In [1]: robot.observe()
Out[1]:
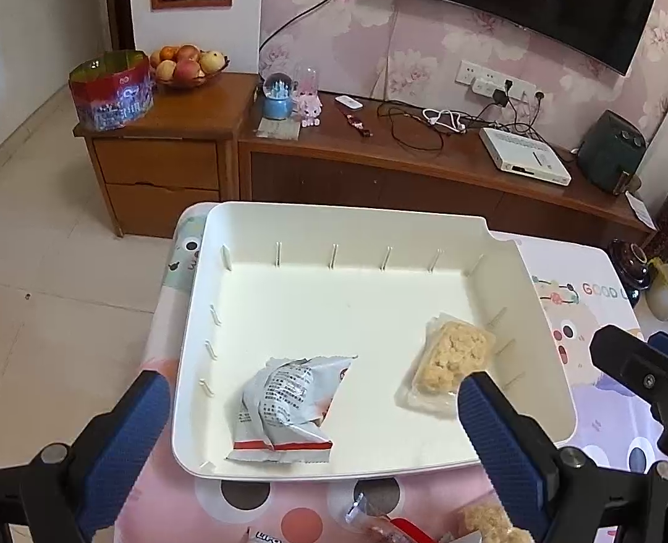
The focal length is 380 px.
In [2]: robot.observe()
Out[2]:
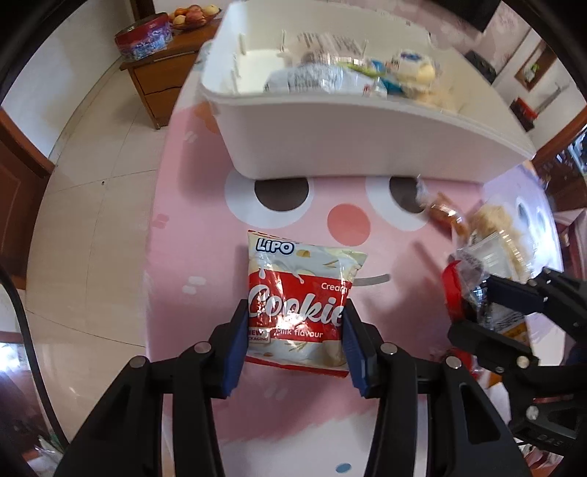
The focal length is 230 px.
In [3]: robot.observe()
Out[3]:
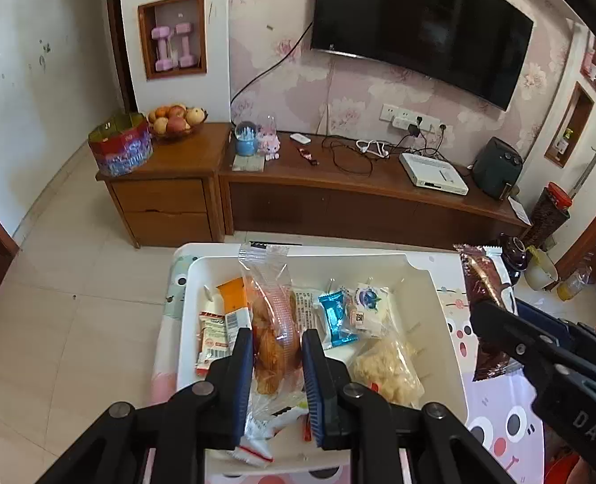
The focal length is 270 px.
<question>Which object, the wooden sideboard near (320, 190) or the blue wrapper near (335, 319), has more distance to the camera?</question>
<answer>The wooden sideboard is further.</answer>
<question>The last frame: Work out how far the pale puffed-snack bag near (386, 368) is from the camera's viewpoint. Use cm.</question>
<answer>Approximately 28.0cm.</answer>
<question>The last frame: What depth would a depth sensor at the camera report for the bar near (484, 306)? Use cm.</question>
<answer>Roughly 11.2cm from the viewpoint.</answer>
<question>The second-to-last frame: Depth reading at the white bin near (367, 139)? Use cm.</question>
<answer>Around 12.5cm.</answer>
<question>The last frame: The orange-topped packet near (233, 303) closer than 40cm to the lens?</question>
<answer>Yes.</answer>
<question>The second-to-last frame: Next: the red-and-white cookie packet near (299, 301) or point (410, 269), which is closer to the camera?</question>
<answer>That's the red-and-white cookie packet near (299, 301).</answer>
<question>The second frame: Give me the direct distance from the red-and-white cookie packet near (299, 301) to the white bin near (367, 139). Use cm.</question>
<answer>That's roughly 10.5cm.</answer>
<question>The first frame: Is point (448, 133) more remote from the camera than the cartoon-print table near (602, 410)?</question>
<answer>Yes.</answer>
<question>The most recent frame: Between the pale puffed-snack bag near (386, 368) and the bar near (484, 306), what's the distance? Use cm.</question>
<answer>Just about 20.3cm.</answer>
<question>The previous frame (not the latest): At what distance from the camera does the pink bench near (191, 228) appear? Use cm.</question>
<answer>Close to 14.2cm.</answer>
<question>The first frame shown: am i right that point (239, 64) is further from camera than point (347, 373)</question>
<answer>Yes.</answer>
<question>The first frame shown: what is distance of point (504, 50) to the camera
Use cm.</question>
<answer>Point (504, 50) sits about 113.9cm away.</answer>
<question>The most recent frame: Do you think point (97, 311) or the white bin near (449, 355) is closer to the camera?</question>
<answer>The white bin near (449, 355), it seems.</answer>
